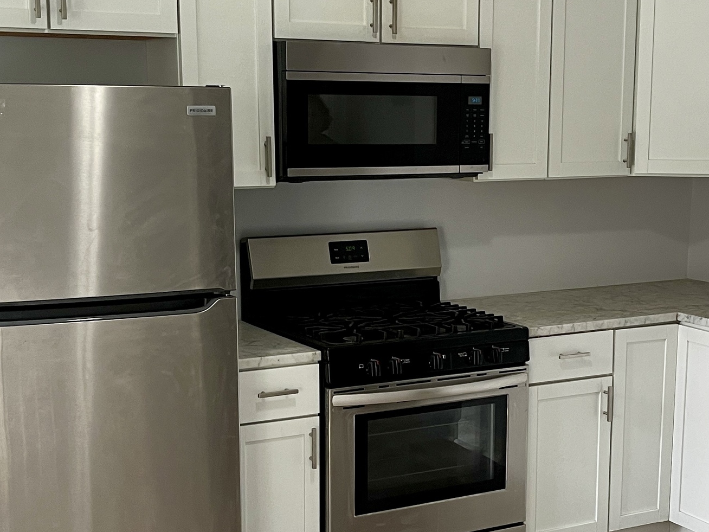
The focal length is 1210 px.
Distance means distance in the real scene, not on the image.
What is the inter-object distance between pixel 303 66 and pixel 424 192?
872mm

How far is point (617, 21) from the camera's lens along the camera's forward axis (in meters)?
4.29

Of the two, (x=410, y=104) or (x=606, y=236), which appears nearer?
(x=410, y=104)

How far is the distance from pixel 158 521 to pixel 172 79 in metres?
1.30

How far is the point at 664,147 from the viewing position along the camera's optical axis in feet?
14.2

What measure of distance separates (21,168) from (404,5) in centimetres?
145

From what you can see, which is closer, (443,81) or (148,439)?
(148,439)

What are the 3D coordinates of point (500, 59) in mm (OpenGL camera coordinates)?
(492, 688, -4086)

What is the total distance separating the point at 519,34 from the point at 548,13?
5.5 inches

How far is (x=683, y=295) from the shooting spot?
454 cm

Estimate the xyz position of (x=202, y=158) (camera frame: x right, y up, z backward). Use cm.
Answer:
(-39, 27, -317)

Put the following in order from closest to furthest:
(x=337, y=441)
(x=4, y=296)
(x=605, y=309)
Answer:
(x=4, y=296) → (x=337, y=441) → (x=605, y=309)

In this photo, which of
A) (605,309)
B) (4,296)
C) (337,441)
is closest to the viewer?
(4,296)

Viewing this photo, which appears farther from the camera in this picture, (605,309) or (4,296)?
(605,309)

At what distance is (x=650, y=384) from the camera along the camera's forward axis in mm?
4157

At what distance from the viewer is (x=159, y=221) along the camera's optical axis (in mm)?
3135

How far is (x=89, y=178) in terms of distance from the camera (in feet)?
9.97

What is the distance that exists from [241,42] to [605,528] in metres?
2.05

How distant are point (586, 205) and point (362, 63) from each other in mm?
1368

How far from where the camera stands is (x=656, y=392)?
13.7 feet

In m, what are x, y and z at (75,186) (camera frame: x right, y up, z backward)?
(-0.68, 0.19, -3.03)

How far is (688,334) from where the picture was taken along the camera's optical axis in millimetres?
4158

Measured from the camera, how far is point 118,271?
3099mm
